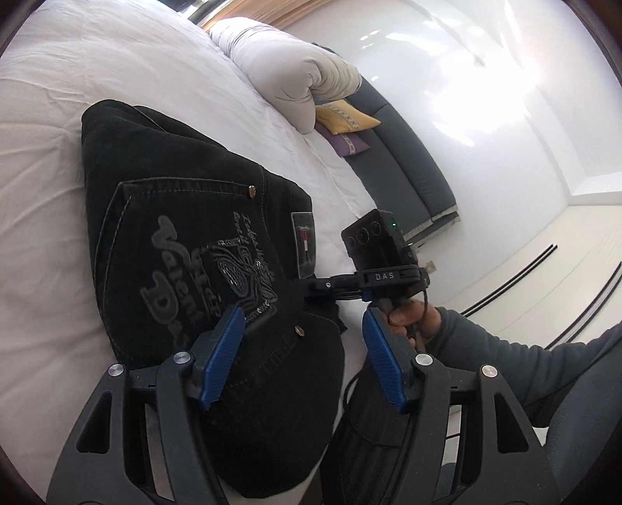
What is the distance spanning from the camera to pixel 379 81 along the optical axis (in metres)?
1.635

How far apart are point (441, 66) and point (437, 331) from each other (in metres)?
2.271

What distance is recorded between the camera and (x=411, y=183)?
157.1cm

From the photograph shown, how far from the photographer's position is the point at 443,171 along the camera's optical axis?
1548 mm

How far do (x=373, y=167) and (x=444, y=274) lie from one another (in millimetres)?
992

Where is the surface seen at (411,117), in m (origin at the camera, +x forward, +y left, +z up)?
(1.579, -0.841, 1.085)

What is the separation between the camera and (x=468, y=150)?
1.431 m

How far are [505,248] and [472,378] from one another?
2.018 m

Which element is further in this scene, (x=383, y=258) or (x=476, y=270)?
(x=476, y=270)

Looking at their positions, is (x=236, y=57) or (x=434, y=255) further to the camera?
(x=434, y=255)

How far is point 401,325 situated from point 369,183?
1539mm

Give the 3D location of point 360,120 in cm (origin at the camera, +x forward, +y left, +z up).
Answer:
(147.6, -37.8, 93.2)

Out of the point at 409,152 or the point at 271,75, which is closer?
the point at 271,75

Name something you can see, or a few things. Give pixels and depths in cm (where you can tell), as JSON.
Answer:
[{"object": "dark sofa", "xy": [412, 179], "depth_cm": 156.4}, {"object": "white bed", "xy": [47, 97]}, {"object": "black pants", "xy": [175, 241]}, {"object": "rolled white duvet", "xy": [288, 66], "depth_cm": 80.3}, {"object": "yellow cushion", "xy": [346, 115], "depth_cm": 145.9}]

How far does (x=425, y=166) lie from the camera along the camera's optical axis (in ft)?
5.003

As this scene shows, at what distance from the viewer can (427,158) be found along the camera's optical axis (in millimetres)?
1519

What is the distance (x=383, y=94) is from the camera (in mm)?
1643

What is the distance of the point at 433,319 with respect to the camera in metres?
0.290
